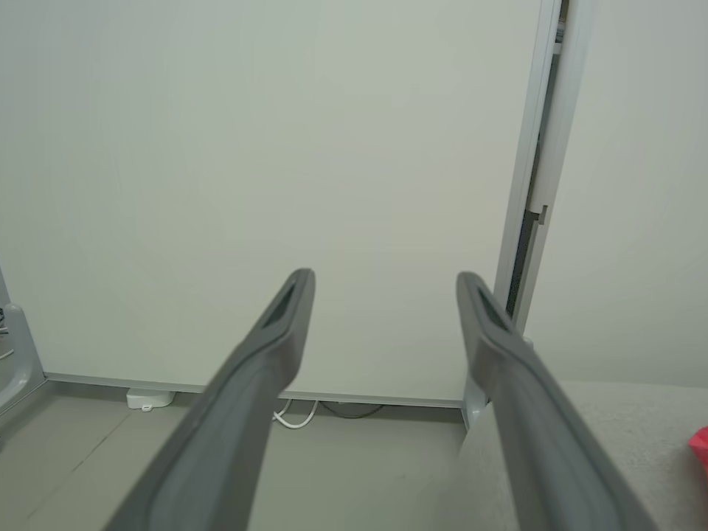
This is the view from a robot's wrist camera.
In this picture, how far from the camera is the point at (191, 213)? About 66 centimeters.
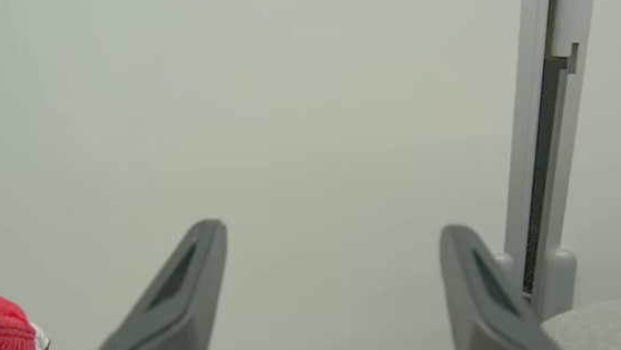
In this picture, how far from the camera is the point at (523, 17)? About 60 centimeters.
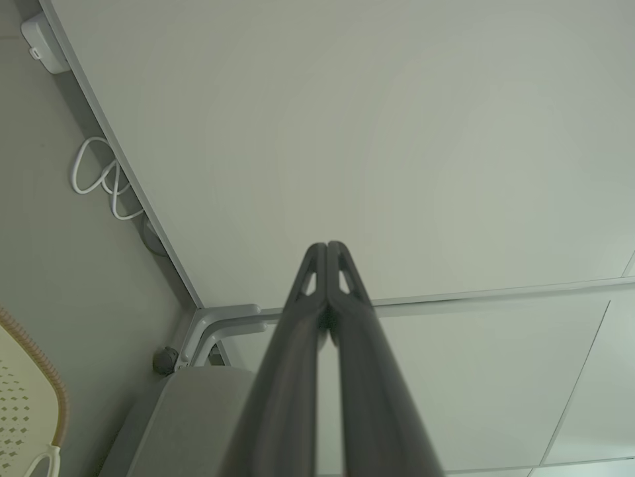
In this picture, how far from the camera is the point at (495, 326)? About 94 centimeters.
